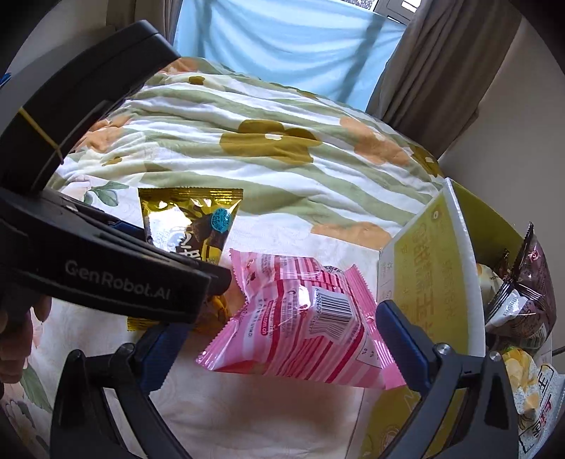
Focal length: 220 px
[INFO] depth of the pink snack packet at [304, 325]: 10.4 cm.
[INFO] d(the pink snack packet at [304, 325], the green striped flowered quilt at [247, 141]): 54.0 cm.
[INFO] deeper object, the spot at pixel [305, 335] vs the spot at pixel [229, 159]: The spot at pixel [229, 159].
